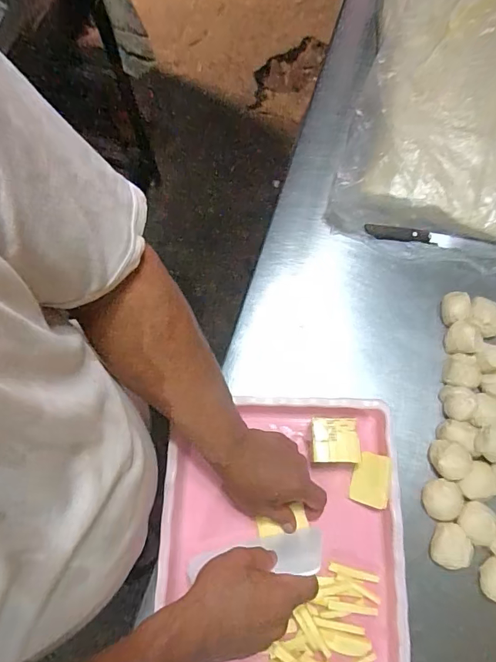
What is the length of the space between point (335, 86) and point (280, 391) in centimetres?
53.2

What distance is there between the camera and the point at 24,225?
0.745ft

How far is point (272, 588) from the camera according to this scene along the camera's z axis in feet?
1.20

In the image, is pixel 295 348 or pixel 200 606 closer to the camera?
pixel 200 606

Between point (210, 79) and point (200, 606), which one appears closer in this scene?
point (200, 606)

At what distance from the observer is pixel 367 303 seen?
586mm

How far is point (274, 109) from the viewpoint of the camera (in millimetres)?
1808

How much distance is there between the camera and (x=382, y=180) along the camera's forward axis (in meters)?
0.57

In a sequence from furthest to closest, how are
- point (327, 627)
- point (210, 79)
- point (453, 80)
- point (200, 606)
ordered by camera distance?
point (210, 79)
point (453, 80)
point (327, 627)
point (200, 606)

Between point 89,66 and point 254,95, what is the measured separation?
0.94 metres

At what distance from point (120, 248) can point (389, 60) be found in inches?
22.75

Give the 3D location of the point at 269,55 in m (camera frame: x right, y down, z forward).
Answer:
(0.099, -1.153, 1.813)

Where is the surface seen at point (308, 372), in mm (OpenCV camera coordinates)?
(83, 57, 556)

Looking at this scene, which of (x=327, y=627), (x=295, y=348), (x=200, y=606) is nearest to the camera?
(x=200, y=606)

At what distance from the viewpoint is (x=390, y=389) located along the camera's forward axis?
0.54 m

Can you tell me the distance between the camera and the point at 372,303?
0.59 metres

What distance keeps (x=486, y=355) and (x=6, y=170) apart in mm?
551

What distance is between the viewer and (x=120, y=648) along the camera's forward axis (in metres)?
0.33

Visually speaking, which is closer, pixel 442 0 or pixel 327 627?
pixel 327 627

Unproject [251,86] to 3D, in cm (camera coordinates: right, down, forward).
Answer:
(2.4, -108.2, 191.9)

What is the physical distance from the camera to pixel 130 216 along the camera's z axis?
0.31 meters

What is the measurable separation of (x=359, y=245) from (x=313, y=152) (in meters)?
0.18

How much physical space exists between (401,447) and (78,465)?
1.334 feet
